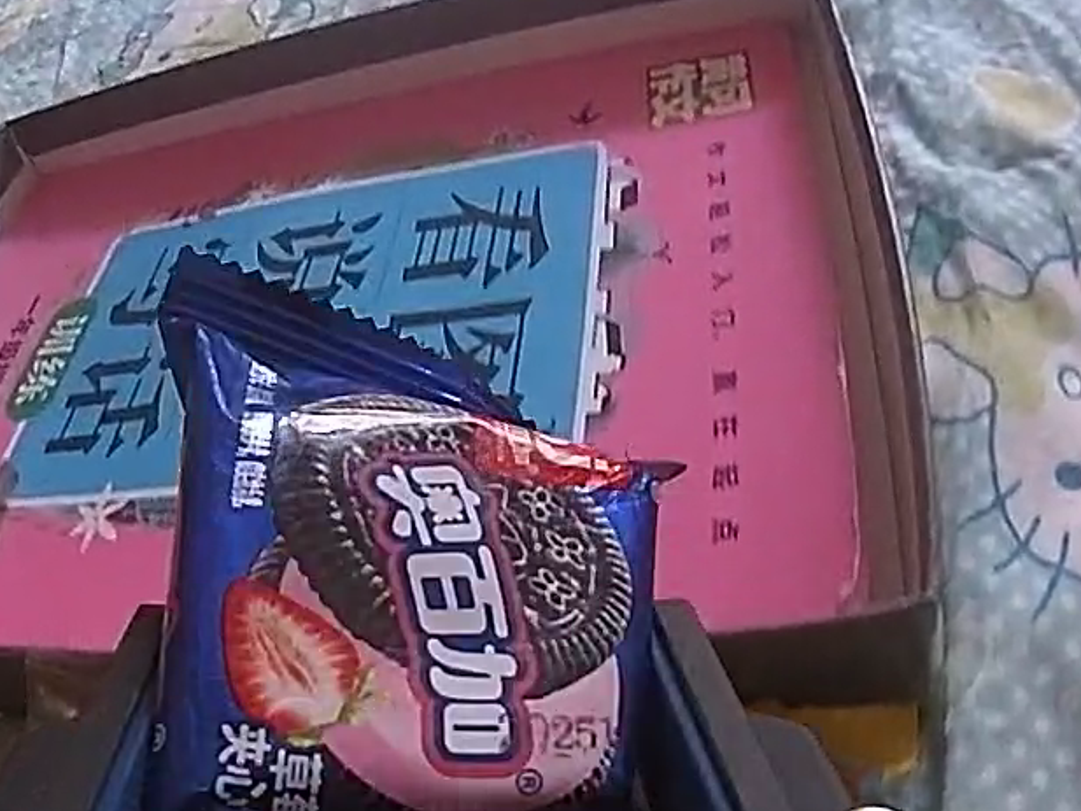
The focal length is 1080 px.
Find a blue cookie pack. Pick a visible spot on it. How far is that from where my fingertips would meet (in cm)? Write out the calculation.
Where the fingertips would meet: at (427, 650), depth ≈ 12.9 cm
Blue cookie pack: at (407, 671), depth ≈ 9.5 cm
Forward = object depth - fingertip depth = 9.5 - 12.9 = -3.4 cm
Right of the fingertips ≈ -0.2 cm
Down from the fingertips ≈ -0.8 cm
Straight-line distance = sqrt(forward^2 + right^2 + down^2) = sqrt((-3.4)^2 + (-0.2)^2 + (-0.8)^2) = 3.5 cm
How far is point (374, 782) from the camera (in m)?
0.089
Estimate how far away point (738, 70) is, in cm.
29.5
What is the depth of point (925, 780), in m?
0.148
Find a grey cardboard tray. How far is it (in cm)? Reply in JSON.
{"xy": [864, 655], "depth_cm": 14.9}
